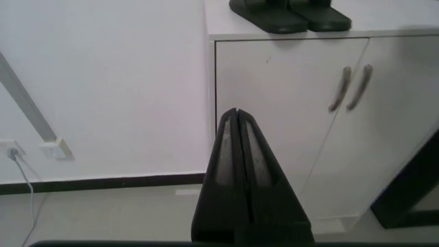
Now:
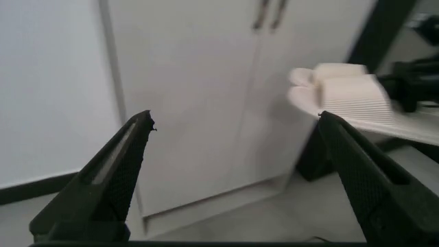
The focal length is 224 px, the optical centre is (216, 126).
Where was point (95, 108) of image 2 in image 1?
[196, 133]
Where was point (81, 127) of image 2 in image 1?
[184, 145]
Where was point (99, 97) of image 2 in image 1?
[201, 127]
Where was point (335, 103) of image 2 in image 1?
hidden
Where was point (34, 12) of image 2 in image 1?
[173, 73]
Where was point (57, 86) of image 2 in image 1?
[175, 117]
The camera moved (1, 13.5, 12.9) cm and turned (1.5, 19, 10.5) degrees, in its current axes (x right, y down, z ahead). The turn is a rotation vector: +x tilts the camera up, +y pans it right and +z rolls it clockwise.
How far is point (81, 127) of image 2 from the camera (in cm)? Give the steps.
Same point in image 1: (184, 145)
Lens distortion: small
Without the rotation = (184, 145) rotated by (-1.5, -19, -10.5) degrees = (107, 167)
Disparity in y = 167 - 127 = 40 px
Pixels from centre = 167 - 126 = 41 px
Depth = (focal length * move down - pixels from centre * move ahead) / disparity = (224 * 13.5 - 41 * 12.9) / 40 = (3024 - 528.9) / 40 = 2495.1 / 40 = 62.4 cm
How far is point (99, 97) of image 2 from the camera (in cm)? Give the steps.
Same point in image 1: (201, 127)
Lens distortion: small
Without the rotation = (201, 127) rotated by (-1.5, -19, -10.5) degrees = (123, 143)
Disparity in y = 143 - 97 = 46 px
Pixels from centre = 143 - 126 = 17 px
Depth = (focal length * move down - pixels from centre * move ahead) / disparity = (224 * 13.5 - 17 * 12.9) / 46 = (3024 - 219.3) / 46 = 2804.7 / 46 = 61.0 cm
